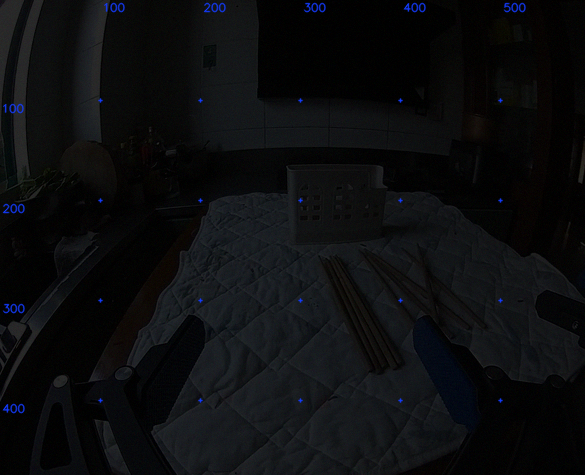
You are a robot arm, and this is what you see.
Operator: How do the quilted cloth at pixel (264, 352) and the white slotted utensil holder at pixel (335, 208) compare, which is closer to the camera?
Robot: The quilted cloth sits closer.
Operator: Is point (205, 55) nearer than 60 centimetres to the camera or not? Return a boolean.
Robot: false
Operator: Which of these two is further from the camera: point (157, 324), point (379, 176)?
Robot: Point (379, 176) lies farther out.
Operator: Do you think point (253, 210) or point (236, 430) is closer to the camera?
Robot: The closer one is point (236, 430).
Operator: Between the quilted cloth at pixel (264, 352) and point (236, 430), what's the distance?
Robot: ~10.0 centimetres
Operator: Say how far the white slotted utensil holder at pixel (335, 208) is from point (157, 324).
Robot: Close to 36.0 centimetres.
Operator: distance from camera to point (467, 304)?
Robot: About 30.9 centimetres from the camera.
